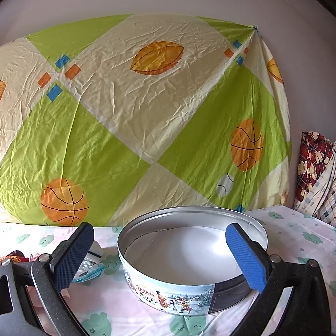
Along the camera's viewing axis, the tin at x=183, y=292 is 13 cm out.
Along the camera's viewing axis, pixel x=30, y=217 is 33 cm out.
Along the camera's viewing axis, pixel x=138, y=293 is 17 cm out.
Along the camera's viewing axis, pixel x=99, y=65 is 32 cm out.
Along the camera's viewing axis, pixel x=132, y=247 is 29 cm out.
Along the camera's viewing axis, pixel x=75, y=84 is 31 cm out.
